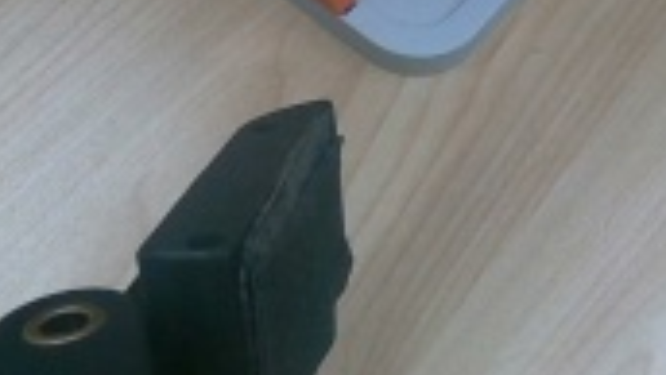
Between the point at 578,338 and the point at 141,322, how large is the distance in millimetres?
161

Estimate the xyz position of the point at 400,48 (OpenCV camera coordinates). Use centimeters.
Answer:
(1.9, -3.8, 23.2)

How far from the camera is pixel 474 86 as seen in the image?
9.38 inches

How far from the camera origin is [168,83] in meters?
0.241

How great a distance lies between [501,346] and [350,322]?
4.0 centimetres

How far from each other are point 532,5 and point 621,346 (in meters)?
0.103

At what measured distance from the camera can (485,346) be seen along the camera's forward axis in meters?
0.216

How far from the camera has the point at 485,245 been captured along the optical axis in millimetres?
224

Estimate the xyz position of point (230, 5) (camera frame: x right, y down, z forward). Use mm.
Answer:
(-27, -51, 248)

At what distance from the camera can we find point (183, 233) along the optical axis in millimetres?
84

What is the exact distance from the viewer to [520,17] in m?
0.245

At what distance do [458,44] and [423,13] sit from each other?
0.047ft

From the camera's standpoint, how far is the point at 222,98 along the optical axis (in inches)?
9.42

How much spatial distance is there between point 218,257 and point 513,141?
166 mm

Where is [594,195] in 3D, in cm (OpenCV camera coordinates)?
(7.3, 0.2, 22.7)

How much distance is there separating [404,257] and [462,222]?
0.018 metres

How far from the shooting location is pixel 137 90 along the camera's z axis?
0.241 metres

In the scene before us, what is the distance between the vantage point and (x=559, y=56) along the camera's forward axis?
0.789ft
